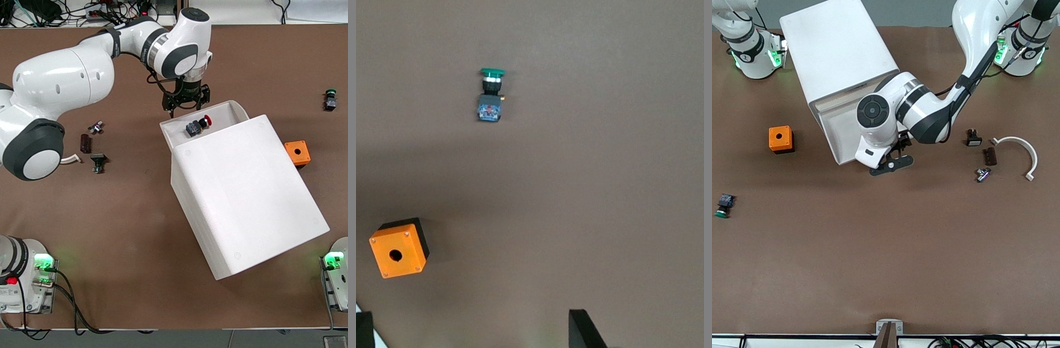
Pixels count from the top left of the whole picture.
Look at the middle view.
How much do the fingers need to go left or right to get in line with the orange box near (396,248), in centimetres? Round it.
Just about 15 centimetres left.
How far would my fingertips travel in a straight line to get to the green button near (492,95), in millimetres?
413 millimetres.
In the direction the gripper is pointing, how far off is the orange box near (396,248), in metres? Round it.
Approximately 0.38 metres.
